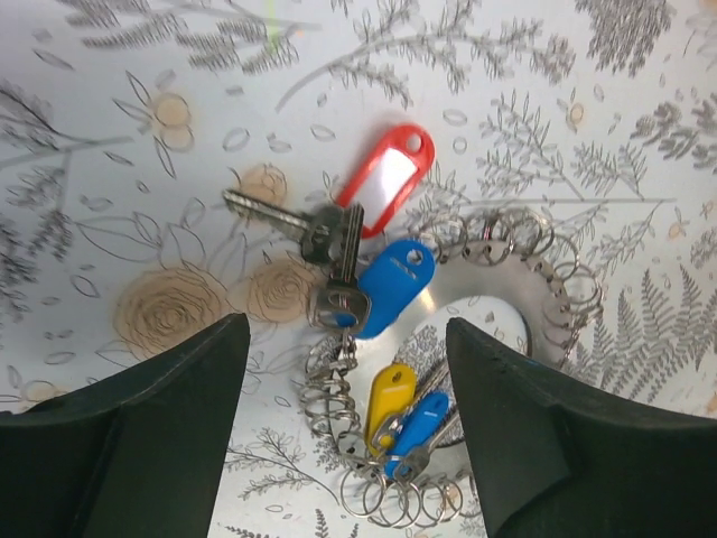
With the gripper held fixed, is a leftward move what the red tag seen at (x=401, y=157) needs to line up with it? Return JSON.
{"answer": true}
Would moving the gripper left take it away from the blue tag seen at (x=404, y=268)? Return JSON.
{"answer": true}
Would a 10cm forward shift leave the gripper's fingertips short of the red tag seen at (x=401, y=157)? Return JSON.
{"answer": false}
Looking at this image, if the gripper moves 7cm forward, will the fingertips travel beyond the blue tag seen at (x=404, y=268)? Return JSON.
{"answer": true}
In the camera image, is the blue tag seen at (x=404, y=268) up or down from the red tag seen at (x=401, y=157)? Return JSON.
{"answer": "down"}
